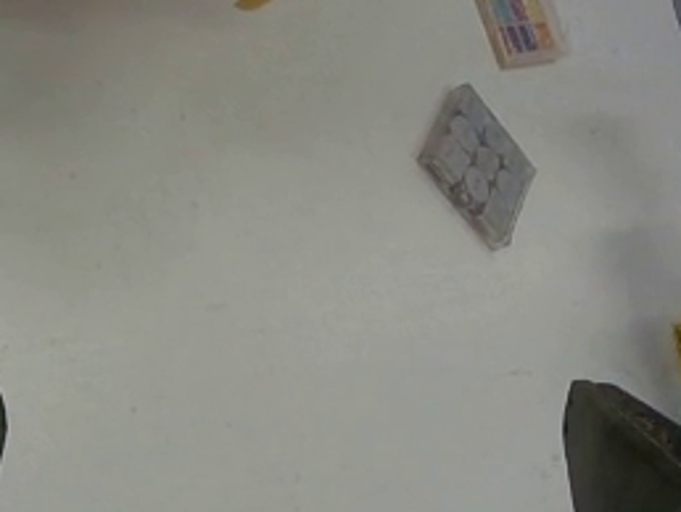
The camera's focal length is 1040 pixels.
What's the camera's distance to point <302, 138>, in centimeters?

I'd estimate 48.7 cm.

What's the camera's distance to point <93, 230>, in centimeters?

I'd estimate 39.1 cm.

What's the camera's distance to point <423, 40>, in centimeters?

I'd estimate 58.0 cm.

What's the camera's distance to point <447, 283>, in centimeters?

I'd estimate 53.8 cm.

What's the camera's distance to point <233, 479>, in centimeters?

I'd estimate 40.6 cm.

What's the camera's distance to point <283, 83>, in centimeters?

I'd estimate 48.8 cm.

